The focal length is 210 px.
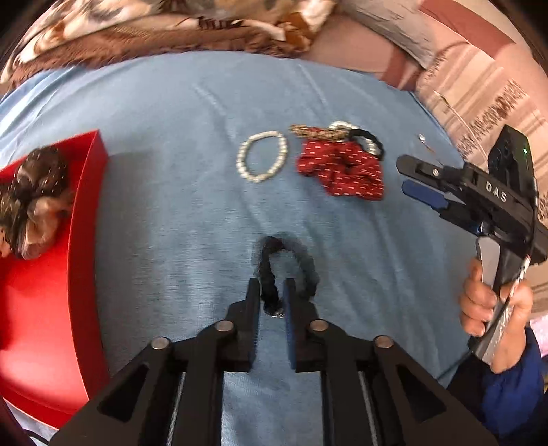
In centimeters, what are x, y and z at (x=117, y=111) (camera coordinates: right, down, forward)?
(-18.4, -14.2, 17.0)

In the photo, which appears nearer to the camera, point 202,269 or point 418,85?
point 202,269

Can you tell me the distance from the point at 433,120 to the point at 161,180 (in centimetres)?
69.1

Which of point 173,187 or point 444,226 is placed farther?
point 444,226

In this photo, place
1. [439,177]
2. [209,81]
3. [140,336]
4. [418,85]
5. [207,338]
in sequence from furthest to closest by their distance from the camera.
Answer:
[418,85] → [209,81] → [439,177] → [140,336] → [207,338]

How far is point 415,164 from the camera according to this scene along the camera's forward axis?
146 mm

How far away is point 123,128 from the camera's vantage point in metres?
0.164

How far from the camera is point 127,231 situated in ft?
0.435

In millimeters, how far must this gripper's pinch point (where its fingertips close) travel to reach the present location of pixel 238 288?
26

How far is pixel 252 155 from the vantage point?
191 millimetres

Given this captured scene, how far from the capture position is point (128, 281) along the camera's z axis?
0.120 m

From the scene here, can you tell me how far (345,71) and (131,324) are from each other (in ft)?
1.878

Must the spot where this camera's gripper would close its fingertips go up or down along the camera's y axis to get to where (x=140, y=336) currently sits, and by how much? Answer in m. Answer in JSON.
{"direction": "down", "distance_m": 0.036}

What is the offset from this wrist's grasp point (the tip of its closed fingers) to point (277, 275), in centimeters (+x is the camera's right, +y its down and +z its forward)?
(0.4, -0.2, 2.2)

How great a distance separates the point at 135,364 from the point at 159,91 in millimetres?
285

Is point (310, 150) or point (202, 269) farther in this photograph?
point (310, 150)

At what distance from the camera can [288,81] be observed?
0.885 feet

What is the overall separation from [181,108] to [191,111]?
0.050ft

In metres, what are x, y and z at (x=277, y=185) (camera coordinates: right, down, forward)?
(0.005, -0.040, 0.186)

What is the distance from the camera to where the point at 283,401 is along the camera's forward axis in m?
0.112

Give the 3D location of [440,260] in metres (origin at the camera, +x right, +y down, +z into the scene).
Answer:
(0.220, 0.039, 0.209)

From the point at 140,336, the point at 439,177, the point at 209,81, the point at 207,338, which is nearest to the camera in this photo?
the point at 207,338

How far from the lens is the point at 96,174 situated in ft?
0.411

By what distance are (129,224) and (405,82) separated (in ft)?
2.554

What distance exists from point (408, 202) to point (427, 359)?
19.3 cm

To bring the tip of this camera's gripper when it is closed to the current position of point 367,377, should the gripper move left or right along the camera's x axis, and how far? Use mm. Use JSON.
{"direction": "right", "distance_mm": 35}

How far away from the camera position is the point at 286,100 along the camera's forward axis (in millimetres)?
244
